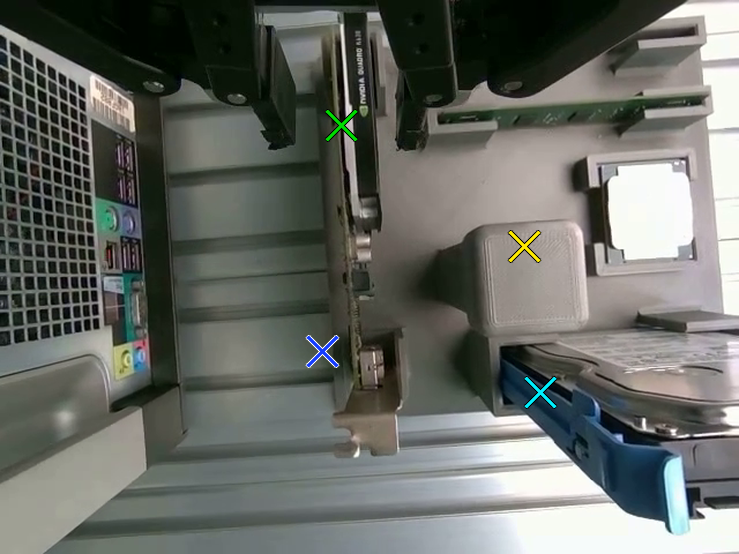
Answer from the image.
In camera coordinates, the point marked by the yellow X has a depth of 4 inches.
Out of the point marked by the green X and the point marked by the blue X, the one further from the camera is the point marked by the blue X.
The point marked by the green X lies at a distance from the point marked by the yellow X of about 4 inches.
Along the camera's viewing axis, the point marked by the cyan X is 7 inches out.
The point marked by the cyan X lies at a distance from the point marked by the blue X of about 5 inches.
